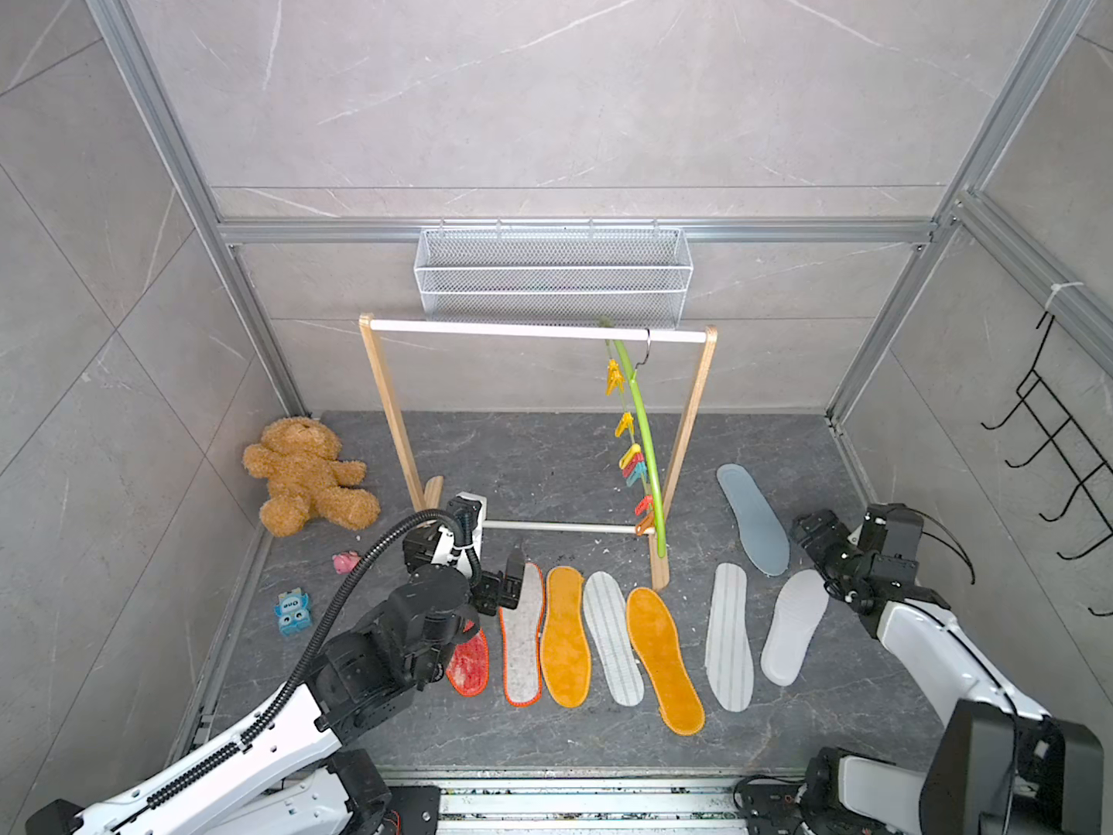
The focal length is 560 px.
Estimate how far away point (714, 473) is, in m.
1.120
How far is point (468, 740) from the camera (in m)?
0.816
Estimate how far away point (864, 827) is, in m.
0.682
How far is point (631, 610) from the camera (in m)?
0.938
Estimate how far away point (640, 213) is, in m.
0.934
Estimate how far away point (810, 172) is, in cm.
88.3
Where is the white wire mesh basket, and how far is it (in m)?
(612, 287), 0.955 m
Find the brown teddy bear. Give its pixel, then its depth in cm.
(299, 462), 103.5 cm
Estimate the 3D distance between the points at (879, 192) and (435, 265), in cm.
72.9
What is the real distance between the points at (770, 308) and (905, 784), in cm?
80.8
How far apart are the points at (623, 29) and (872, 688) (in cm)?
100.1
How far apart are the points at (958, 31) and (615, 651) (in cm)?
98.4
